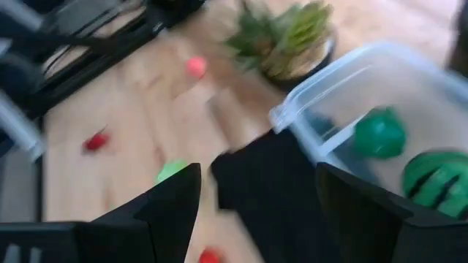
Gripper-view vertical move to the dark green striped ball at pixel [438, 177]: down
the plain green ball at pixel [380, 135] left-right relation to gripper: right
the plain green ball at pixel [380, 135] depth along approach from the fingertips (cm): 11.6
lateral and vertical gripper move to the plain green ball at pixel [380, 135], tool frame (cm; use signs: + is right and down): [12.6, 2.7]
